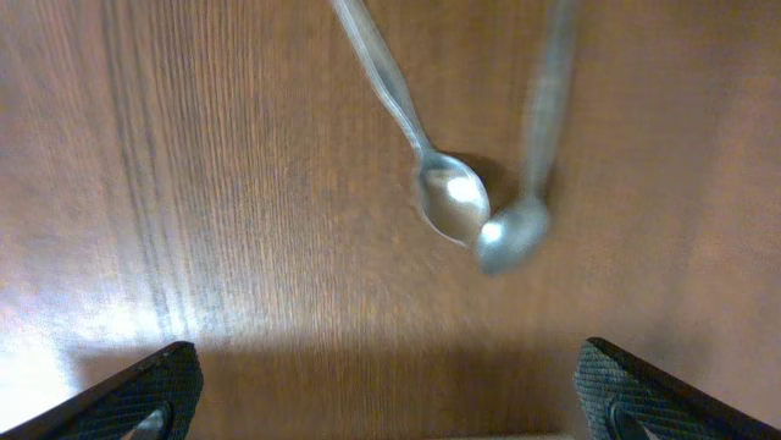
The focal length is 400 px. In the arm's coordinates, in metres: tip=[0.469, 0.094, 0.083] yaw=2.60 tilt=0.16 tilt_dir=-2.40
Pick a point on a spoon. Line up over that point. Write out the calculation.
Spoon: pixel (514, 231)
Spot straight below the gripper: (380, 233)
Offset right in the image ≈ 0.063 m
Offset up in the image ≈ 0.000 m
Image right, in the arm's axes = (cos(yaw), sin(yaw)) = (cos(2.60), sin(2.60)) = (-0.857, 0.516)
Image up, in the arm's axes = (-sin(yaw), cos(yaw)) = (-0.516, -0.857)
Move = offset right · image right + offset up · image up = 0.063 · (-0.857, 0.516) + 0.000 · (-0.516, -0.857) = (-0.054, 0.033) m
New position = tip + move = (0.469, 0.094) + (-0.054, 0.033) = (0.415, 0.127) m
Length of the move = √((-0.054)² + 0.033²) = 0.063 m
Lined up to begin with (within 0.02 m)? 0.063 ≥ 0.02, so no
